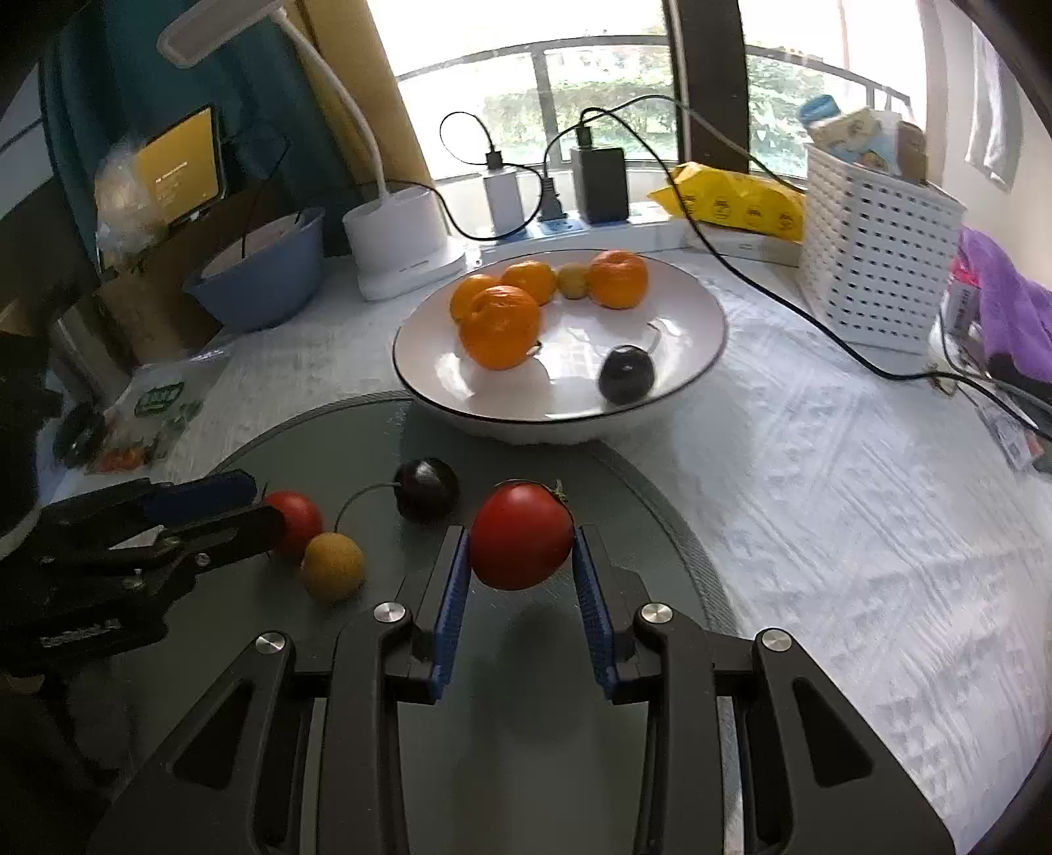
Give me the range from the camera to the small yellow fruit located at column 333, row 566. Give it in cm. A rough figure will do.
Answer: 13
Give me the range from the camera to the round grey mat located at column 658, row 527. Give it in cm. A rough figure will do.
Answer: 14
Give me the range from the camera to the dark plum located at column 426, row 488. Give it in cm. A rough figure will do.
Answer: 15
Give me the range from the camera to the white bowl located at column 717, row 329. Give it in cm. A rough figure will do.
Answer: 18
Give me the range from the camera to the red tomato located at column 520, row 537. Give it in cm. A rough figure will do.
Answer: 11
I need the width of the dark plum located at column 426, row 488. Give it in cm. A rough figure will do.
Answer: 3
